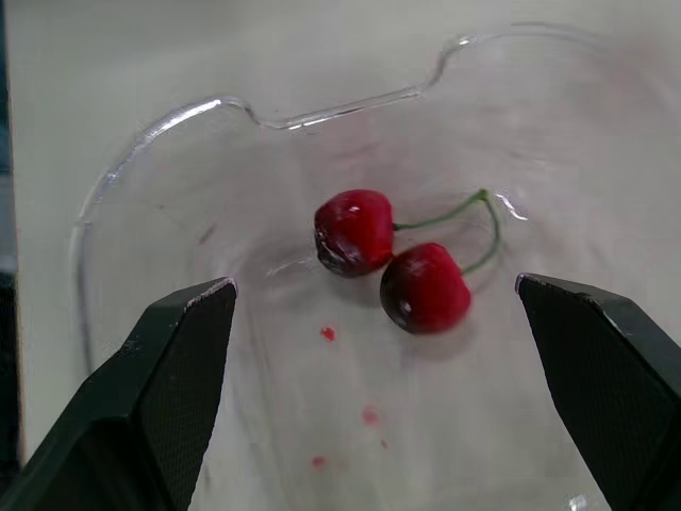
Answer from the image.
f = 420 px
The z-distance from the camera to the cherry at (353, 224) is 14.4 cm.
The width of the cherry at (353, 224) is 2.8 cm.
